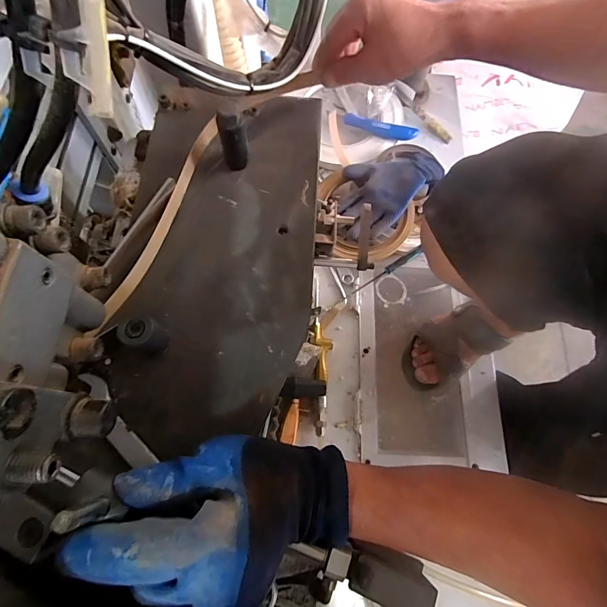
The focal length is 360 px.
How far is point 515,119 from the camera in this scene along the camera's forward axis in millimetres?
779

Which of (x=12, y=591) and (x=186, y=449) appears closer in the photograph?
(x=12, y=591)

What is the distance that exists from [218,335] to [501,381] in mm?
512

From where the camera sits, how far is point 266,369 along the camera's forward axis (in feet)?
0.95

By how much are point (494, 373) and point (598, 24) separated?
478 mm

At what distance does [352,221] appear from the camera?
20.11 inches

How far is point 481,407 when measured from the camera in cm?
58.9

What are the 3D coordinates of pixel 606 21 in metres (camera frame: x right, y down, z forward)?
(0.237, -0.221, 0.282)

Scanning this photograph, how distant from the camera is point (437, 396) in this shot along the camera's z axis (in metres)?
0.58

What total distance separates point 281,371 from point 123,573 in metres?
0.15

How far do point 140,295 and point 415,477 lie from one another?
0.26 meters

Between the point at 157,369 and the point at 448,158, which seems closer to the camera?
the point at 157,369

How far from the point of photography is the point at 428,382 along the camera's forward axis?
0.57 metres

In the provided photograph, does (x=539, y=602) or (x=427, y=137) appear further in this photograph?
(x=427, y=137)

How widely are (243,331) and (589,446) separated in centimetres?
47.3

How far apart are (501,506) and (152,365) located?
274 millimetres

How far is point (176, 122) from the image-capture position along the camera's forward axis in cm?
35.9

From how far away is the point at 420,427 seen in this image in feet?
1.90

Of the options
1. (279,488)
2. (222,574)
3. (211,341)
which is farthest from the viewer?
(211,341)

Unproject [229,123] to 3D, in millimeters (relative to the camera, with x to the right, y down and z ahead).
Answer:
(-61, -149, 299)

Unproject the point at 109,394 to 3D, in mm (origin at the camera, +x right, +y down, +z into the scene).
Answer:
(-146, 68, 272)

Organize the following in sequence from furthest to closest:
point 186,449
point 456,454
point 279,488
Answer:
point 456,454, point 186,449, point 279,488

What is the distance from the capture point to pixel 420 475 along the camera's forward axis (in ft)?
0.89
